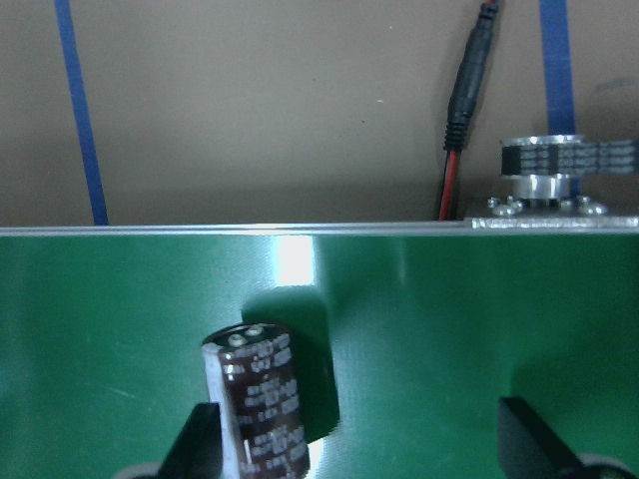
**Question:** Work out how the tool tip must move in its own frame to touch the capacitor at pixel [252, 381]. (Unit: cm)
**Answer:** 3.6 cm left; 1.2 cm up; 0.3 cm back

